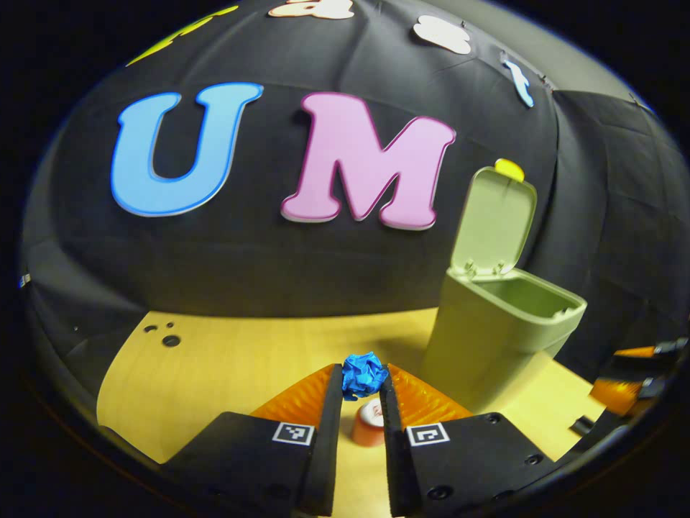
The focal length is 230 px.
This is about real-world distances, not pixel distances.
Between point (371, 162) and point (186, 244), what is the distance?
433 mm

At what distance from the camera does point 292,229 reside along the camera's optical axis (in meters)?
0.461

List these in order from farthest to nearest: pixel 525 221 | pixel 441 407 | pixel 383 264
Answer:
pixel 383 264 → pixel 525 221 → pixel 441 407

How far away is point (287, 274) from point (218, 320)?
0.277 metres

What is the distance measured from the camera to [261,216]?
43.0 cm

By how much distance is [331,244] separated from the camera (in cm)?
50.1

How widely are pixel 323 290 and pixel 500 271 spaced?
40.7 cm

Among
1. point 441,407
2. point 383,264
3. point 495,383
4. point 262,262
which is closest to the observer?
point 441,407

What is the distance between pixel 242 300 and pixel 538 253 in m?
0.913

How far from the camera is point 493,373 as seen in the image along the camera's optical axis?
0.213 m

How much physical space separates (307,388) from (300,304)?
19.36 inches

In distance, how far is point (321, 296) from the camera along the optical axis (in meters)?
0.574

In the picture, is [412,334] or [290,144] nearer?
[290,144]

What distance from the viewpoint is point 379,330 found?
24.10 inches

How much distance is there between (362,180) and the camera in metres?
0.446

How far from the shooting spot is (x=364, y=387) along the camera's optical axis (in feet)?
0.352

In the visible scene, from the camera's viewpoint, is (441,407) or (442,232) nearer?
(441,407)

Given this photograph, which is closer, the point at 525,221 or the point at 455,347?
the point at 455,347

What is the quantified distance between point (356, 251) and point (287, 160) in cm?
27.2

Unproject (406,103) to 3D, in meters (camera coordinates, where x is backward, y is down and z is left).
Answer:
(-0.390, -0.398, -0.129)

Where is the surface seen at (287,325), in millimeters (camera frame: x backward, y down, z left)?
(-592, 205, 160)

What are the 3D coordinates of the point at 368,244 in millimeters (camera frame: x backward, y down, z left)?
(-522, -39, -53)

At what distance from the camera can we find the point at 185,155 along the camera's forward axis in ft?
1.031
